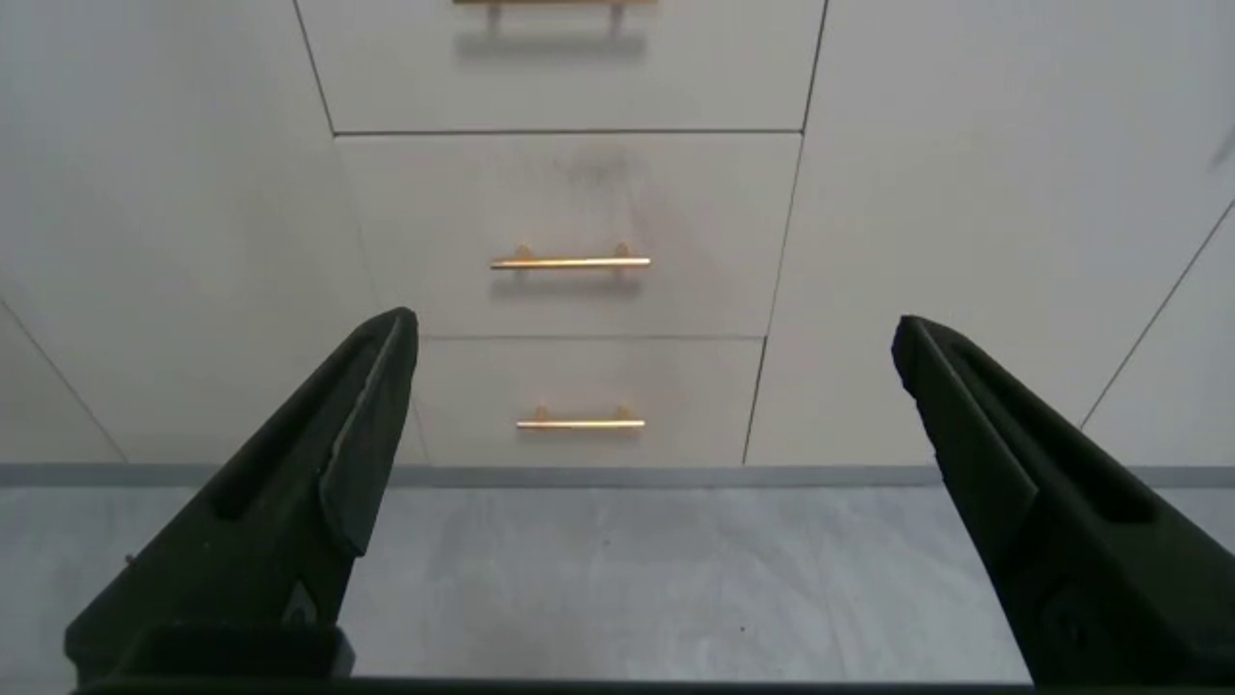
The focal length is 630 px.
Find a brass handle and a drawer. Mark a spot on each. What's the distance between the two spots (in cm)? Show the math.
Brass handle: pixel (521, 261), depth ≈ 58.5 cm
Drawer: pixel (431, 64), depth ≈ 48.8 cm
Gap in the image plane ≈ 15.1 cm
Depth gap = 58.5 − 48.8 = 9.7 cm
Distance = √(gap in the image plane² + depth gap²) = √(15.1² + 9.7²) = 17.9 cm
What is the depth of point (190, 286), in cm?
63.6
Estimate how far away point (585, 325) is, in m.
0.645
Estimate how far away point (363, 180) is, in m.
0.551
